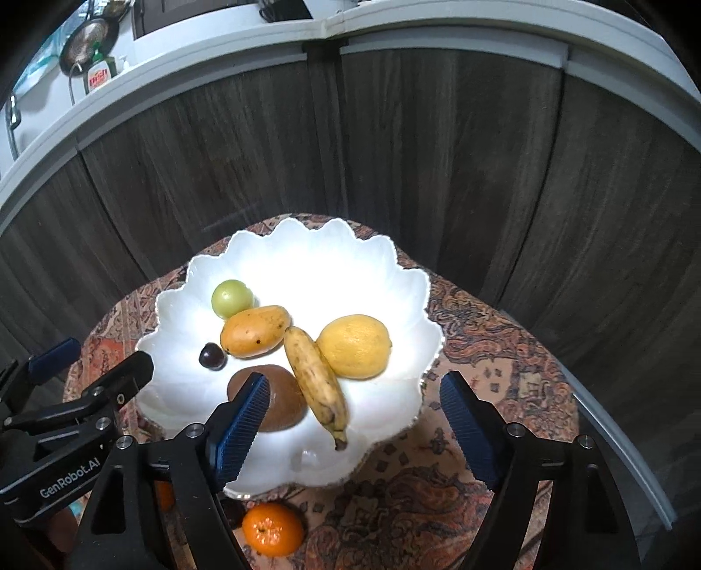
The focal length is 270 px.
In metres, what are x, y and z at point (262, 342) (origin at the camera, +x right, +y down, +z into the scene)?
(-0.087, 0.039, 0.242)

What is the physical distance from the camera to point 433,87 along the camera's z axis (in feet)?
0.753

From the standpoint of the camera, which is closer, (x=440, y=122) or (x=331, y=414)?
(x=331, y=414)

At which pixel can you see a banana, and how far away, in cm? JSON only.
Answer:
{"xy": [316, 382], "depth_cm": 19.5}

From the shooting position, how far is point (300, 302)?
0.968ft

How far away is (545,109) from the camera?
0.147m

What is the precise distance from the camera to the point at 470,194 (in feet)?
0.934

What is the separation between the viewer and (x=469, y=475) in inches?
6.84

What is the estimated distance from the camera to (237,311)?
0.265 m

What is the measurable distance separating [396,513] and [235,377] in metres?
0.168

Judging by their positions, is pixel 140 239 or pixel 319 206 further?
pixel 319 206

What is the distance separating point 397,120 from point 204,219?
353 millimetres

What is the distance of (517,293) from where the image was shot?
297mm

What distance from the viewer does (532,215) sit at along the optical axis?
8.92 inches

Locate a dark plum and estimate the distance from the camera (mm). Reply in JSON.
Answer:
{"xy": [213, 356], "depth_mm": 241}

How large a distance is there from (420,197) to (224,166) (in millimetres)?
320

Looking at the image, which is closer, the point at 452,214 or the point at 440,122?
the point at 440,122

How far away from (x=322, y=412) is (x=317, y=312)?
0.402 feet

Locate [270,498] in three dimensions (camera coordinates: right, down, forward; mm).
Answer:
(-70, 164, 173)

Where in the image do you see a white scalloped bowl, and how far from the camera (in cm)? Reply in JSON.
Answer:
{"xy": [307, 259], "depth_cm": 30.5}
